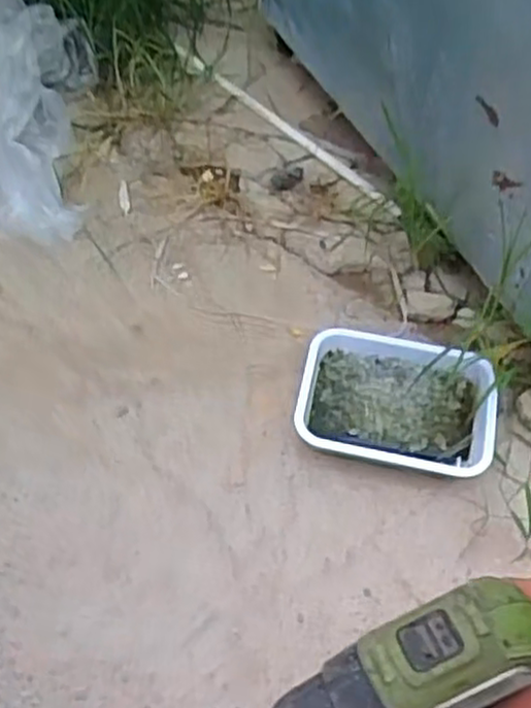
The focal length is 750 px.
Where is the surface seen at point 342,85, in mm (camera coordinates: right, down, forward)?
(140, -499, 1546)

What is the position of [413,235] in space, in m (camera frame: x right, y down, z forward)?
(0.271, -0.211, 1.482)

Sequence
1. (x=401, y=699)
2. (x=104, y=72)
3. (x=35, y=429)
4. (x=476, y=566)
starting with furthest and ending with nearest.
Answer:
1. (x=104, y=72)
2. (x=35, y=429)
3. (x=476, y=566)
4. (x=401, y=699)

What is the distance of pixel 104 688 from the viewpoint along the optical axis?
40.28 inches

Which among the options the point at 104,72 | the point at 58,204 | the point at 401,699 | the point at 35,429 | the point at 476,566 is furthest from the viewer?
the point at 104,72

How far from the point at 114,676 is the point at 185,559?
0.697 feet

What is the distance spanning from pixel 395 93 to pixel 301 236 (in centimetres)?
29.8

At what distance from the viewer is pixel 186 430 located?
129.7 cm

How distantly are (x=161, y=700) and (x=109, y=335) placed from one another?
26.21 inches

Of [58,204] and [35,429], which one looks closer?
[35,429]

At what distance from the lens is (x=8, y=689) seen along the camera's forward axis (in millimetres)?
1005

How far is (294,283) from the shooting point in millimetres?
1471

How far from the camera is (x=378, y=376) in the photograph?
130.9 centimetres

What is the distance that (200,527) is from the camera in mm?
1181

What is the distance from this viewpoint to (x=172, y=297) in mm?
1445

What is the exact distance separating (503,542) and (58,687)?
71.9 cm

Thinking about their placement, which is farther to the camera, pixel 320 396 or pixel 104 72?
pixel 104 72

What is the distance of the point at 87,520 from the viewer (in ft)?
3.946

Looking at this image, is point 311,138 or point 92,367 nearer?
point 92,367

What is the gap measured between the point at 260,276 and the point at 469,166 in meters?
0.428

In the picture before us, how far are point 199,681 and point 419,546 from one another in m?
0.404

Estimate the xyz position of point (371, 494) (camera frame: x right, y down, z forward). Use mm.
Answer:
(173, 232, 1231)

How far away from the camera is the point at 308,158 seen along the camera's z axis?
161.6 centimetres
